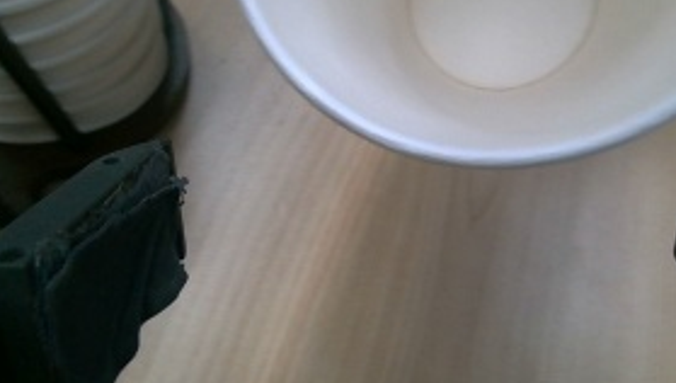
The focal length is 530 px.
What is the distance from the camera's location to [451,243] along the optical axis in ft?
0.733

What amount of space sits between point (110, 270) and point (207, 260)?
135mm

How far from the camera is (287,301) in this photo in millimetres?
205

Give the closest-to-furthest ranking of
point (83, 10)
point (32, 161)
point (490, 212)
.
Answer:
1. point (83, 10)
2. point (32, 161)
3. point (490, 212)

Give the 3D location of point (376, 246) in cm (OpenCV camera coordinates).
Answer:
(1.6, 2.2, 21.9)

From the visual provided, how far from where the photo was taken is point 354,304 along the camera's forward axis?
208mm

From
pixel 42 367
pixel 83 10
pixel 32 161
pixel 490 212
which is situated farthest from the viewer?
pixel 490 212

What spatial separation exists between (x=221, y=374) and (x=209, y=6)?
0.168 meters

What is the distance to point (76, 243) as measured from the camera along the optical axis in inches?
2.69

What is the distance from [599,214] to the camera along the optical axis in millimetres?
239

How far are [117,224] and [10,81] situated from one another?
0.123 metres

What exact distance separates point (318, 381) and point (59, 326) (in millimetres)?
143

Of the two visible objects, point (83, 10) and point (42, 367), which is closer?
point (42, 367)

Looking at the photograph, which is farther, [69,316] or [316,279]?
[316,279]

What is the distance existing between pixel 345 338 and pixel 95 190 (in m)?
0.144

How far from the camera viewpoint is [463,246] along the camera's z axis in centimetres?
22.4

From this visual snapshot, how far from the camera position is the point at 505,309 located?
21.6 cm

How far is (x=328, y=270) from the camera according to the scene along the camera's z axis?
0.212 meters

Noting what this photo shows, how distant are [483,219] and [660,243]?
0.288 feet

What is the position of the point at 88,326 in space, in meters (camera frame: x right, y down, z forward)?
(-0.032, 0.017, 0.071)

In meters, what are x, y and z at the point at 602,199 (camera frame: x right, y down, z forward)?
(0.126, 0.004, 0.243)

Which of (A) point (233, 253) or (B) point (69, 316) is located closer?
(B) point (69, 316)

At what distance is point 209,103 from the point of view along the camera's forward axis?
0.235m
